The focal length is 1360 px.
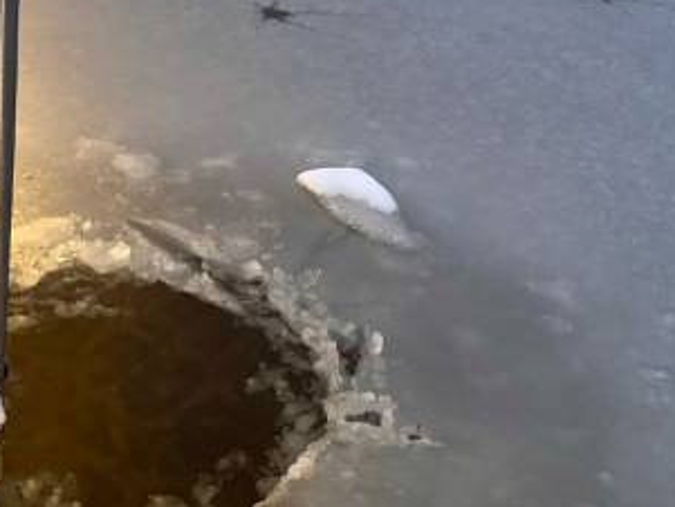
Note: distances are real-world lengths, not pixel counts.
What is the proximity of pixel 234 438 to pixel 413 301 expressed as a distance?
552 millimetres

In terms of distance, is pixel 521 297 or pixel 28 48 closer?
pixel 521 297

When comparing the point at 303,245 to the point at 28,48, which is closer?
the point at 303,245

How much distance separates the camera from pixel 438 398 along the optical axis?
7.96ft

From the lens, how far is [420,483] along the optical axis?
2232mm

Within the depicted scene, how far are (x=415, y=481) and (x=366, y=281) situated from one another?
1.95ft

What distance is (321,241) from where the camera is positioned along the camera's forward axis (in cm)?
285

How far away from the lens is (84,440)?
223 cm

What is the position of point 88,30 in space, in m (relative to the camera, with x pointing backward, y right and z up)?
(-3.64, -0.67, 0.60)

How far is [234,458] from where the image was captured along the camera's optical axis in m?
2.25

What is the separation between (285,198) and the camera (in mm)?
2982

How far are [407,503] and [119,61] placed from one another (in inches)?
68.1

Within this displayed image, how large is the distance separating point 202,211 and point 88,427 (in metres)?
0.74

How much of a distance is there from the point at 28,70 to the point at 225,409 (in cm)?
138

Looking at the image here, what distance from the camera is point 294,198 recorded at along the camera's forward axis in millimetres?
2985

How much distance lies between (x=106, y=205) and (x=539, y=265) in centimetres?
92

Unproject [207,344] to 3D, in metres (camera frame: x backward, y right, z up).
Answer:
(-2.50, -0.23, -0.16)

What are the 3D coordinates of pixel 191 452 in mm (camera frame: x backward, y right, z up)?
(-2248, -235, -318)

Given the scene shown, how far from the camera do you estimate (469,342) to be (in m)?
2.59

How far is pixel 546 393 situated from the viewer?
2474 millimetres
